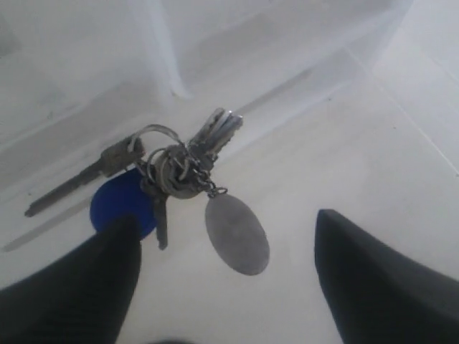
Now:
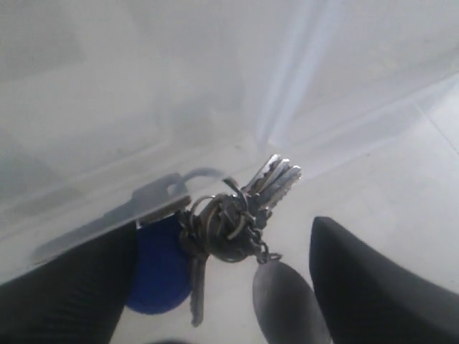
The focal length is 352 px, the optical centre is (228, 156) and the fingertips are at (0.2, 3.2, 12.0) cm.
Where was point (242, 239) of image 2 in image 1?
[191, 179]
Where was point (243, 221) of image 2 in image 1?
[187, 163]
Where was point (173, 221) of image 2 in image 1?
[135, 172]
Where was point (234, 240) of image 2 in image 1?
[185, 180]
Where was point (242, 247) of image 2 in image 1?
[192, 185]
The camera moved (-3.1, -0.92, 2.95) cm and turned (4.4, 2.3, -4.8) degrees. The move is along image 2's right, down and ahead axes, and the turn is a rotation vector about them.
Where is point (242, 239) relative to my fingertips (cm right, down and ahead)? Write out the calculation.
In image 1: (191, 179)
Lens distortion: small
Without the rotation = (191, 179) rotated by (-4.4, -2.3, 4.8) degrees = (173, 203)
Shift in x = 173 - 242 = -69 px
Pixels from centre = 173 - 228 = -55 px
Depth = (focal length * move right - pixels from centre * move ahead) / shift = (352 * (-3.1) - (-55) * 2.95) / (-69) = (-1091.2 - (-162.25)) / (-69) = -928.95 / (-69) = 13.5 cm
Right of the camera = (x - centre x) * depth / focal length = (242 - 228) * 13.5 / 352 = 0.5 cm
Down from the camera = (y - centre y) * depth / focal length = (239 - 156) * 13.5 / 352 = 3.2 cm
Offset = (right, down, depth) - fingertips = (0.5, 3.2, 13.5) - (0.2, 3.2, 12.0) = (0.3, 0.0, 1.5) cm
Between the fingers? maybe
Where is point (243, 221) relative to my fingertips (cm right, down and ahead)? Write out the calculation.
In image 1: (187, 163)
Lens distortion: small
Without the rotation = (187, 163) rotated by (-4.4, -2.3, 4.8) degrees = (171, 186)
Shift in x = 171 - 243 = -72 px
Pixels from centre = 171 - 228 = -57 px
Depth = (focal length * move right - pixels from centre * move ahead) / shift = (352 * (-3.1) - (-57) * 2.95) / (-72) = (-1091.2 - (-168.15)) / (-72) = -923.05 / (-72) = 12.8 cm
Right of the camera = (x - centre x) * depth / focal length = (243 - 228) * 12.8 / 352 = 0.5 cm
Down from the camera = (y - centre y) * depth / focal length = (221 - 156) * 12.8 / 352 = 2.4 cm
Offset = (right, down, depth) - fingertips = (0.5, 2.4, 12.8) - (0.2, 3.2, 12.0) = (0.3, -0.8, 0.8) cm
Between the fingers? maybe
